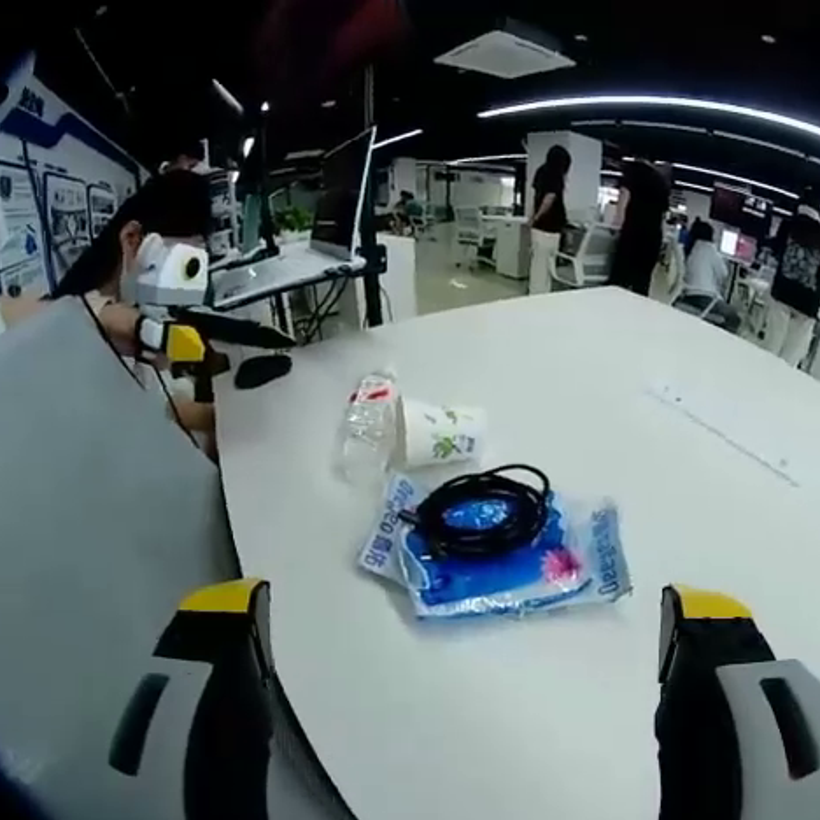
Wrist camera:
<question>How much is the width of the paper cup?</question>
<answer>I'd put it at 53mm.</answer>
